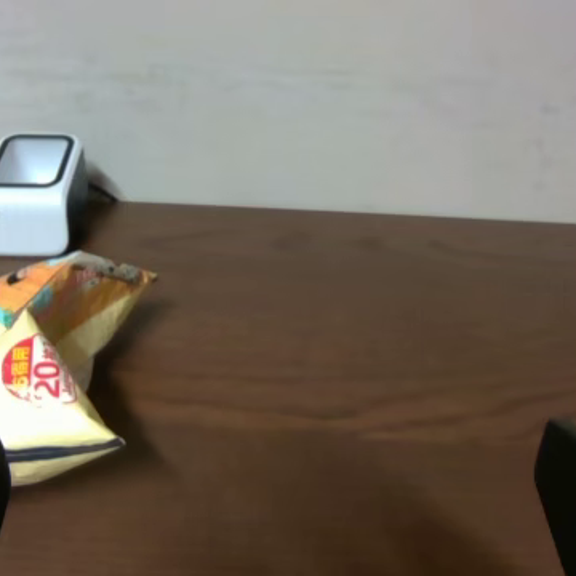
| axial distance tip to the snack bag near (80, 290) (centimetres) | 20.8 |
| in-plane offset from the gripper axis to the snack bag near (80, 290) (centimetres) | 11.0 left, 6.0 down |
